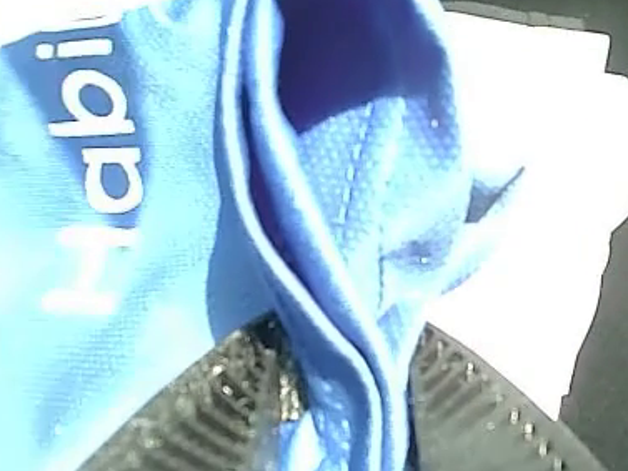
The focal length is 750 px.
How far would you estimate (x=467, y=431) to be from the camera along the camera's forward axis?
0.321 feet

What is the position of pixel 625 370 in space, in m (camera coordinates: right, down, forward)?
(0.112, 0.048, 0.267)

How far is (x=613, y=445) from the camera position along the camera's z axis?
26.4 cm

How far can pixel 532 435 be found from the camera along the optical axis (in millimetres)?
97

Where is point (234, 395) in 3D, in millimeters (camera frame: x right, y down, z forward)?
(-11, 22, 107)

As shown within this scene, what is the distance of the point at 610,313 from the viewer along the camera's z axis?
0.267 metres

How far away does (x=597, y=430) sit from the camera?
263 millimetres

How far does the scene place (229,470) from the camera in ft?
0.310

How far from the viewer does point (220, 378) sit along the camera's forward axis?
10.9 centimetres

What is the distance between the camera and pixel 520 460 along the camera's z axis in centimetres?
9.3

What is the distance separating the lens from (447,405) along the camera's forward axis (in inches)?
4.08
